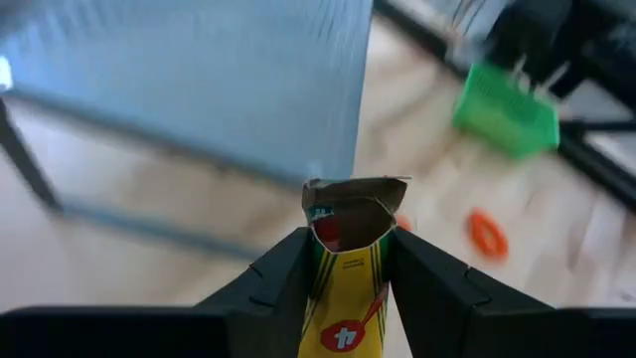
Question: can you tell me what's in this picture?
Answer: a black gripper is holding a yellow package with an open top, with a blurry green basket, an orange-red ring-like thing and a big grey panel in the background.

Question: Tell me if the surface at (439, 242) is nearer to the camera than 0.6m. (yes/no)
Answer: Yes

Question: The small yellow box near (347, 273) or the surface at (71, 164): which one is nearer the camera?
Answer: small yellow box near (347, 273)

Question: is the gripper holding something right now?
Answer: yes, it is

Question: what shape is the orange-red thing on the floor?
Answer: it looks like an oval ring.

